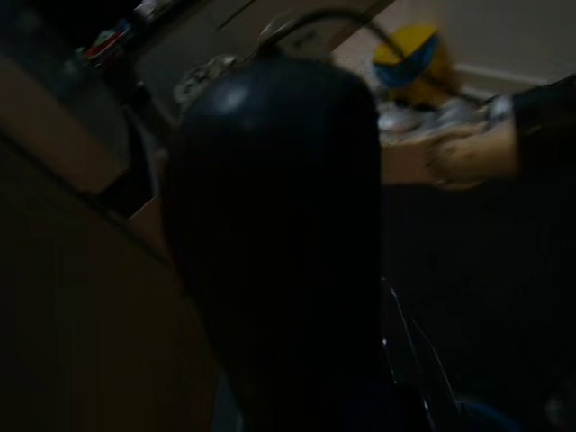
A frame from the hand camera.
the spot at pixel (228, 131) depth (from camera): 7 cm
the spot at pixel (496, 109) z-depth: 25 cm
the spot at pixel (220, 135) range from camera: 7 cm
